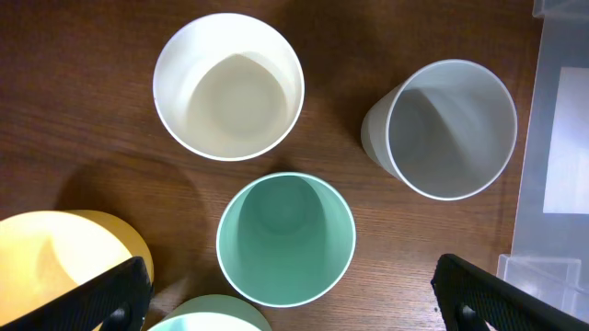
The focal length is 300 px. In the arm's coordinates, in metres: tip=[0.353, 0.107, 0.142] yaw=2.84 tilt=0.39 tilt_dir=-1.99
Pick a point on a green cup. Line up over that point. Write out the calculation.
Green cup: pixel (287, 228)
Where the gripper would land: (285, 194)
Gap right in the image ≈ 0.002 m
Gap up in the image ≈ -0.029 m
Image right, in the arm's axes = (cos(yaw), sin(yaw)) = (cos(2.84), sin(2.84)) = (-0.955, 0.297)
Image up, in the arm's axes = (-sin(yaw), cos(yaw)) = (-0.297, -0.955)
Move = gap right × image right + gap up × image up = 0.002 × (-0.955, 0.297) + (-0.029) × (-0.297, -0.955) = (0.007, 0.028) m
Goal = tip + move = (0.353, 0.107) + (0.007, 0.028) = (0.360, 0.135) m
Distance to move = √(0.007² + 0.028²) = 0.029 m
Lined up to begin with (within 0.02 m)? 0.029 ≥ 0.02, so no
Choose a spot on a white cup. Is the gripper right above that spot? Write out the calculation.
White cup: pixel (440, 124)
Where the gripper would land: (285, 194)
Gap right in the image ≈ 0.118 m
Gap up in the image ≈ 0.058 m
Image right, in the arm's axes = (cos(yaw), sin(yaw)) = (cos(2.84), sin(2.84)) = (-0.955, 0.297)
Image up, in the arm's axes = (-sin(yaw), cos(yaw)) = (-0.297, -0.955)
Move = gap right × image right + gap up × image up = 0.118 × (-0.955, 0.297) + 0.058 × (-0.297, -0.955) = (-0.130, -0.020) m
Goal = tip + move = (0.353, 0.107) + (-0.130, -0.020) = (0.223, 0.087) m
Distance to move = √((-0.130)² + (-0.020)²) = 0.132 m
Lined up (within 0.02 m)? 0.132 ≥ 0.02, so no
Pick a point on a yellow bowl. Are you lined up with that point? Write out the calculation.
Yellow bowl: pixel (62, 246)
Where the gripper would land: (285, 194)
Gap right in the image ≈ -0.180 m
Gap up in the image ≈ -0.044 m
Image right, in the arm's axes = (cos(yaw), sin(yaw)) = (cos(2.84), sin(2.84)) = (-0.955, 0.297)
Image up, in the arm's axes = (-sin(yaw), cos(yaw)) = (-0.297, -0.955)
Move = gap right × image right + gap up × image up = -0.180 × (-0.955, 0.297) + (-0.044) × (-0.297, -0.955) = (0.185, -0.011) m
Goal = tip + move = (0.353, 0.107) + (0.185, -0.011) = (0.538, 0.096) m
Distance to move = √(0.185² + (-0.011)²) = 0.185 m
Lined up (within 0.02 m)? 0.185 ≥ 0.02, so no
